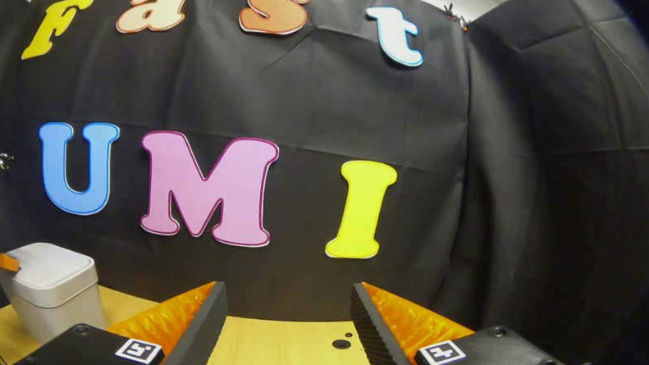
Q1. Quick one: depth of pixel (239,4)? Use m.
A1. Looks like 0.632m.

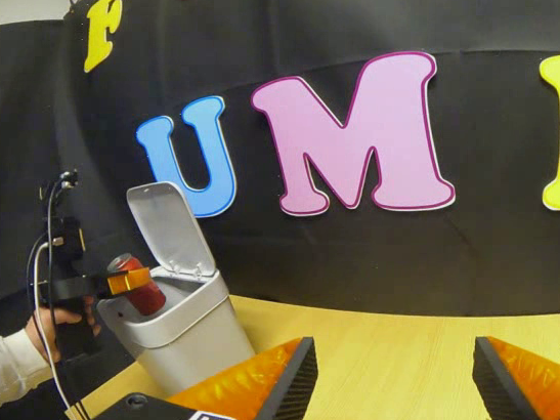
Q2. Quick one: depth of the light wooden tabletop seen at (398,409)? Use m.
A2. Looks like 0.411m.

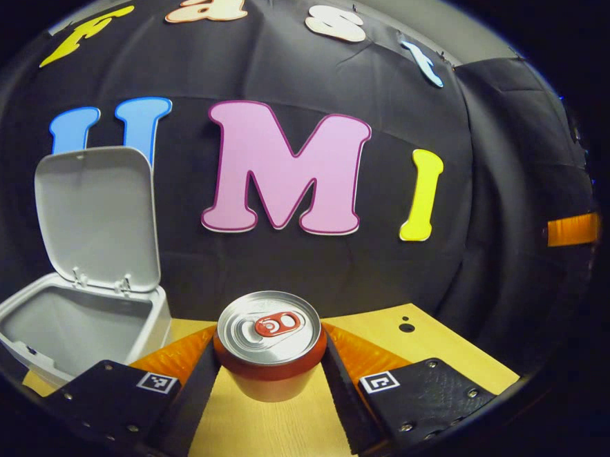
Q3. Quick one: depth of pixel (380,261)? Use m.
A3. Looks like 0.606m.

